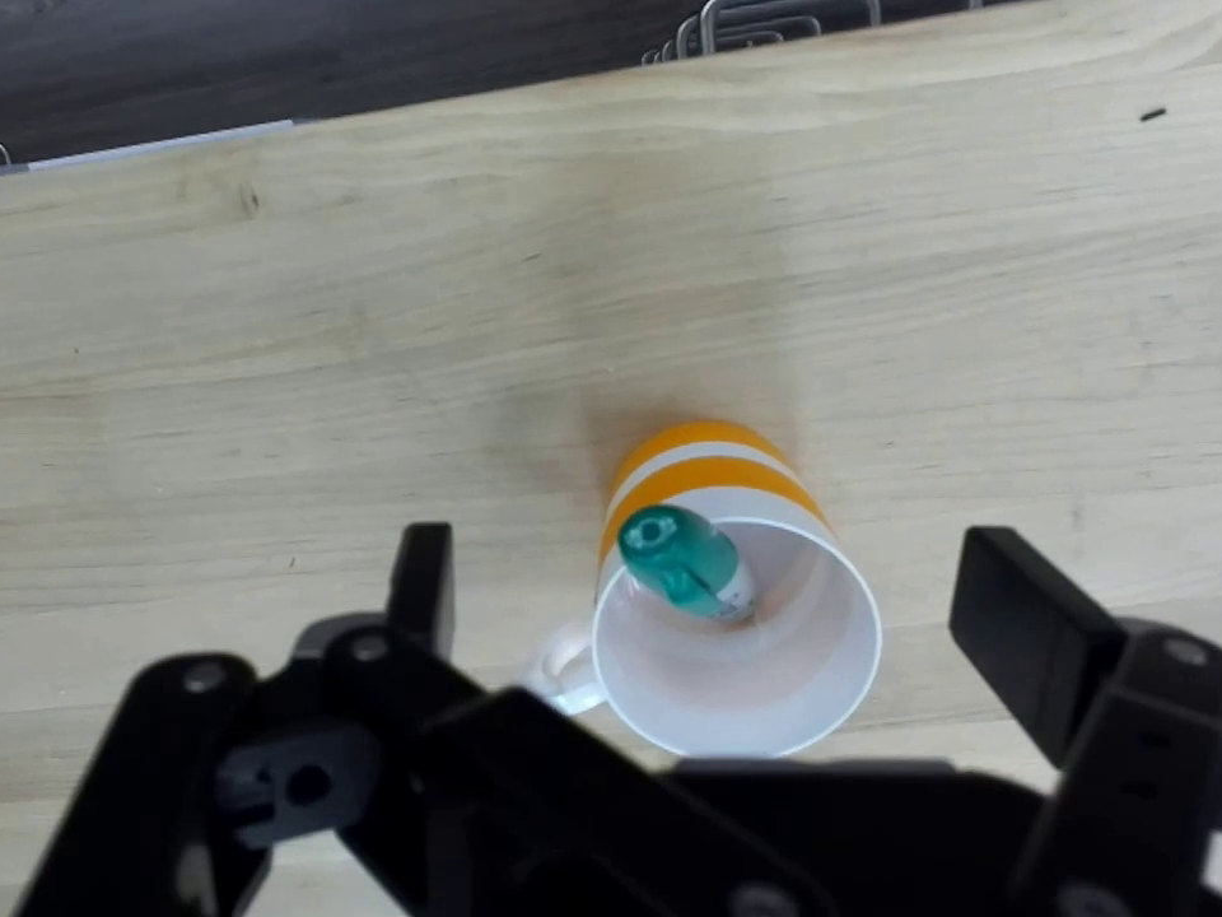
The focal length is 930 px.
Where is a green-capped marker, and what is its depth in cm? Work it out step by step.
Position in the image: (685, 564)
Edges: (664, 600), (716, 525)
Size in pixels = sqrt((716 - 664)^2 + (600 - 525)^2) = 91 px
Physical size ≈ 1.9 cm
Depth = focal length * physical size / size in pixels = 930 * 1.9 / 91 = 19.4 cm
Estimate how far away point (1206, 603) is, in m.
0.31
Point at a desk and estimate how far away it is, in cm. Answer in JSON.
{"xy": [158, 446], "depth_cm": 31.8}
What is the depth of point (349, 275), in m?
0.29
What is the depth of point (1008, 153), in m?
0.27
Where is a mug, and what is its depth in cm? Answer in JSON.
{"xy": [801, 643], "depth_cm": 27.2}
